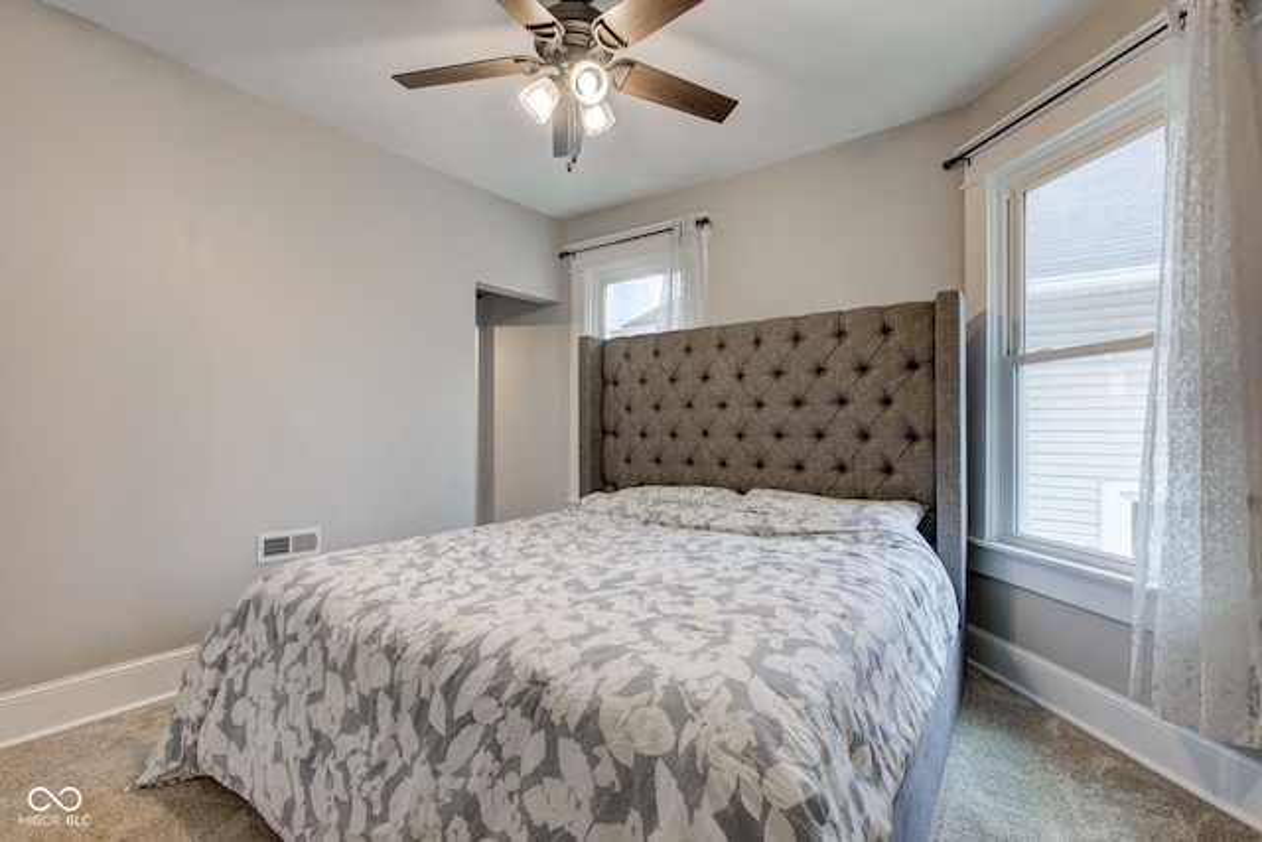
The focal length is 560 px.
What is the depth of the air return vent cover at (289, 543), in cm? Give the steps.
Edges: (257, 548), (321, 541)
Physical size ~ 28.8 cm
Apparent size = sqrt((321 - 257)**2 + (548 - 541)**2) = 64 px
Depth = focal length * physical size / apparent size = 560 * 28.8 / 64 = 252.0 cm
